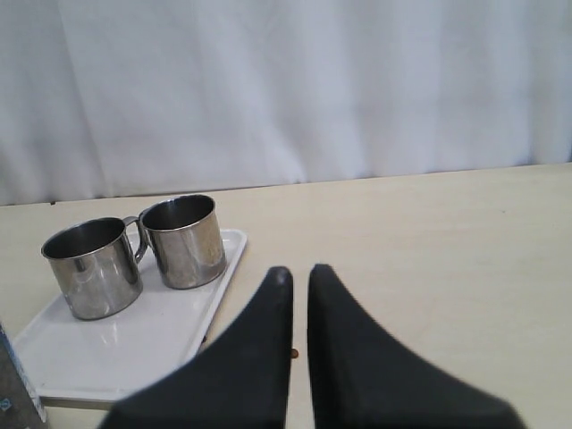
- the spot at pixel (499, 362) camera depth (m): 0.37
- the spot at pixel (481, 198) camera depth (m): 0.63
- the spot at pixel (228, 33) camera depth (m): 0.65
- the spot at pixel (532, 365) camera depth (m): 0.36
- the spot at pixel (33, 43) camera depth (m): 0.69
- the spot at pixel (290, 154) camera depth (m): 0.74
